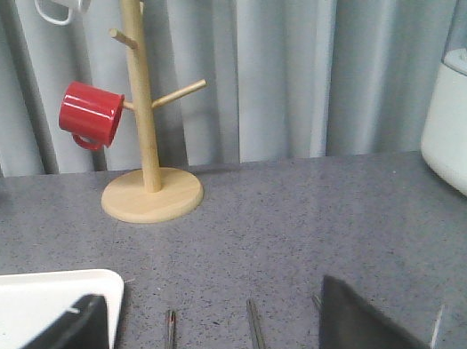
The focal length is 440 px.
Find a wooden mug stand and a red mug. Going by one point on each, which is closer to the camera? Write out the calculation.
Wooden mug stand: pixel (152, 194), depth ~ 63.1 cm
Red mug: pixel (91, 110), depth ~ 54.8 cm
Comparison: 54.8 < 63.1
Answer: red mug
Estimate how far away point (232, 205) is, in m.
0.619
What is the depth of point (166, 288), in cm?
47.7
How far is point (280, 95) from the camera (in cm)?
68.7
